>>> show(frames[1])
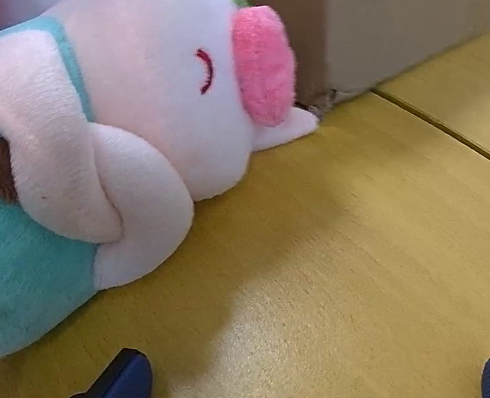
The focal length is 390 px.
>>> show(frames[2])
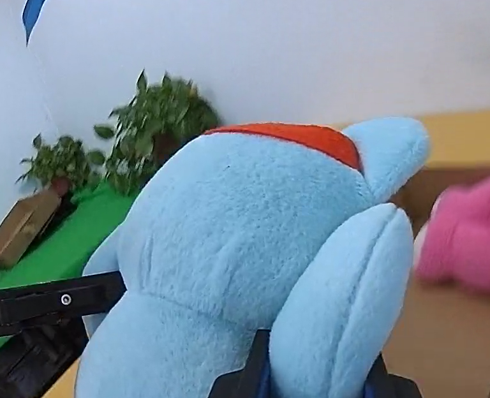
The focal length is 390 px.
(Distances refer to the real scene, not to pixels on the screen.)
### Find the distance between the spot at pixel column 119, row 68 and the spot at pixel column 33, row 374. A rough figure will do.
123 centimetres

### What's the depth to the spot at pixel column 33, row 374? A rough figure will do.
I'd estimate 110 centimetres.

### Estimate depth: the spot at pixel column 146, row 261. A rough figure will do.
13 centimetres.

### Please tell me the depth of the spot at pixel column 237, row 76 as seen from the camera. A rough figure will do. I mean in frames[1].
Close to 13 centimetres.

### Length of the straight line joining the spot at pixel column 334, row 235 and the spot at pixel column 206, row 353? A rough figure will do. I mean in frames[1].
I get 6 centimetres.

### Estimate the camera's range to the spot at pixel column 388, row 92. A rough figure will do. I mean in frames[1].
19 centimetres or so.

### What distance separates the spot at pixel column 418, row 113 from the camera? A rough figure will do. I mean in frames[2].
Around 95 centimetres.

